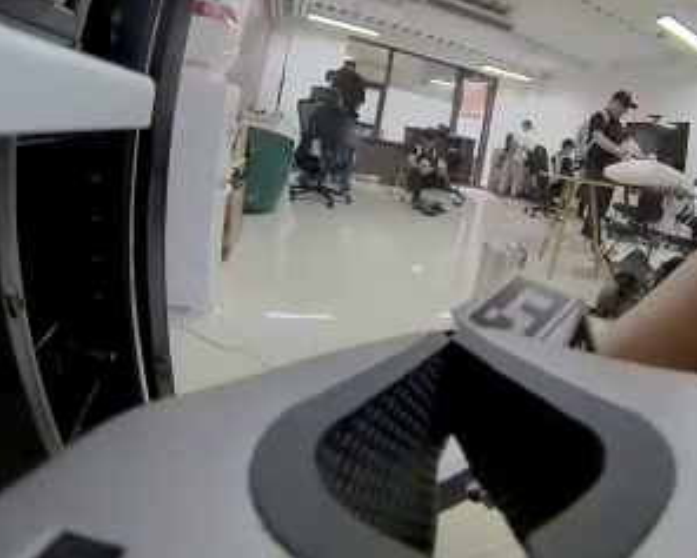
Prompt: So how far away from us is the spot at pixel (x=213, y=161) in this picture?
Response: 1.091 m

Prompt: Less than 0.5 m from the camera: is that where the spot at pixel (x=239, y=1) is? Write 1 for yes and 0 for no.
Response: 0

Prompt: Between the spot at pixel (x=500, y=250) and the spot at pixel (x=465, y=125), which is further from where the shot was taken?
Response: the spot at pixel (x=465, y=125)

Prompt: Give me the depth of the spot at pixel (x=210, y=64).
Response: 1.008 m

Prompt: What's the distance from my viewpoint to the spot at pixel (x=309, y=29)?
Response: 3.354 m

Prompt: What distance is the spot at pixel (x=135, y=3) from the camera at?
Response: 0.434 m

